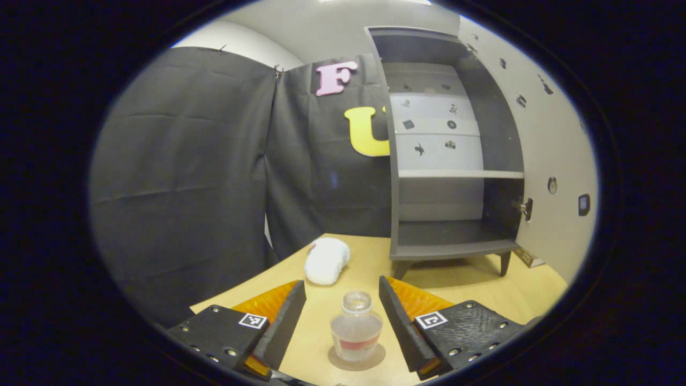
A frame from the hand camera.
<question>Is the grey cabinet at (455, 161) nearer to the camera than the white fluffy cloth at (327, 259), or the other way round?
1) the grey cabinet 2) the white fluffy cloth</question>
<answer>2)</answer>
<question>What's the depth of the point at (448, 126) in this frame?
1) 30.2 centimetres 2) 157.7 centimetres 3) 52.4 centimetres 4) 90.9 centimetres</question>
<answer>3)</answer>
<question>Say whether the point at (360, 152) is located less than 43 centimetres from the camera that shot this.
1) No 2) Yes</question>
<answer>1)</answer>
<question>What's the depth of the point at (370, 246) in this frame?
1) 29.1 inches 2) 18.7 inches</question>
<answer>1)</answer>
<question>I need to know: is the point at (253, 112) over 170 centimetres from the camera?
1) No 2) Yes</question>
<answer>1)</answer>
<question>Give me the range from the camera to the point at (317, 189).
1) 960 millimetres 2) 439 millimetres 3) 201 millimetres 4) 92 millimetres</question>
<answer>1)</answer>
